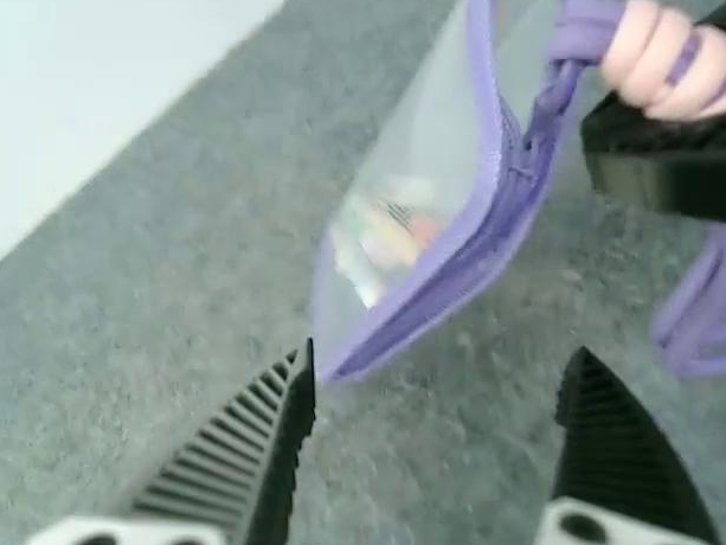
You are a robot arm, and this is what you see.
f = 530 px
The range from the camera to the spot at pixel (398, 438) is 29 centimeters.
The depth at the spot at pixel (569, 159) is 34 centimeters.
The distance from the camera to the spot at pixel (312, 197) is 39 centimeters.
The depth at the spot at pixel (196, 373) is 35 centimeters.
The camera sees the spot at pixel (237, 233) at a depth of 40 centimeters.
